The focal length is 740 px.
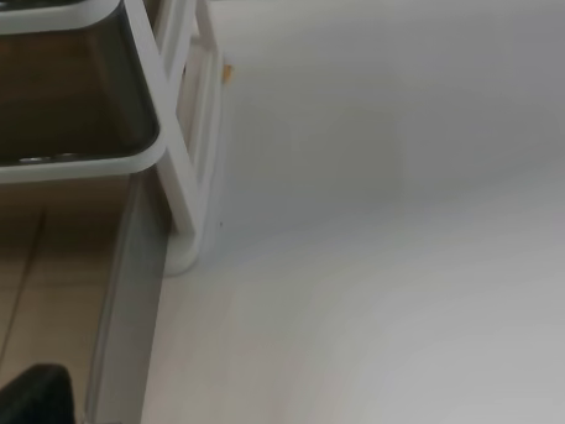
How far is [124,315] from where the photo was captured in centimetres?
37.6

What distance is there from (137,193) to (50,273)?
0.310 feet

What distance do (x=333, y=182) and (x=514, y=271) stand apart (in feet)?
0.44

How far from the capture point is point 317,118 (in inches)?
21.51

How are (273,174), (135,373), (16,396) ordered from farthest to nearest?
(273,174) > (135,373) > (16,396)

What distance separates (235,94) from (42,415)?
48.1 cm

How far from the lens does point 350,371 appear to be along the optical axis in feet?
1.35

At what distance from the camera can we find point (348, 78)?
57.1 centimetres

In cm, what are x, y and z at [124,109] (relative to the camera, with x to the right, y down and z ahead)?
(-7.9, -5.1, 37.6)

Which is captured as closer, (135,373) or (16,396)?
(16,396)

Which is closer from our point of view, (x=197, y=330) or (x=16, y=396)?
(x=16, y=396)

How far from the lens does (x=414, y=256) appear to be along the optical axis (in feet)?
1.50

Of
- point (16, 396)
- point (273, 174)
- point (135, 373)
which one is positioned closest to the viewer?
point (16, 396)

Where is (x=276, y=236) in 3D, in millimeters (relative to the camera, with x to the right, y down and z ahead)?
(-4, 16, 480)

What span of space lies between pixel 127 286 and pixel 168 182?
0.07m

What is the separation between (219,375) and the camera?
16.60 inches

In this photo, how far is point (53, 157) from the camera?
396mm

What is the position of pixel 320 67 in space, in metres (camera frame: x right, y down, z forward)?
(0.030, -0.114, 0.583)

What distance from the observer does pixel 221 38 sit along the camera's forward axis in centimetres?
62.3

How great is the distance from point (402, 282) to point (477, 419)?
0.09 m

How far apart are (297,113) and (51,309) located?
22.4 cm

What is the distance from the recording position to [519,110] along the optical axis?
1.719 feet

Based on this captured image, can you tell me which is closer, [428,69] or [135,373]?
[135,373]
